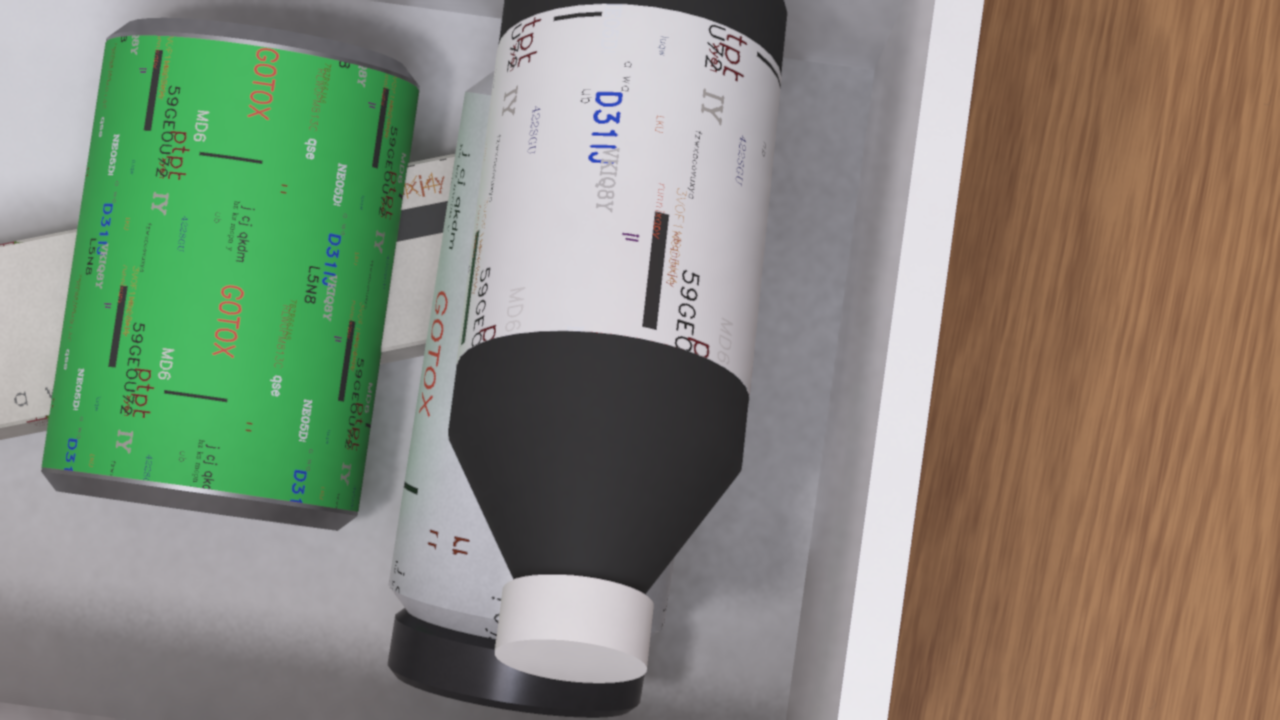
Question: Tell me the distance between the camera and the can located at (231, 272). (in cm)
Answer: The camera is 78.6 centimetres from the can located at (231, 272).

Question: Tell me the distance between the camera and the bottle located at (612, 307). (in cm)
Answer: About 68.2 centimetres.

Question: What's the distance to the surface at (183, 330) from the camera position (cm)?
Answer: Maybe 78.5 centimetres.

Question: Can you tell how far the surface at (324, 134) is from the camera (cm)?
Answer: 79.3 centimetres.

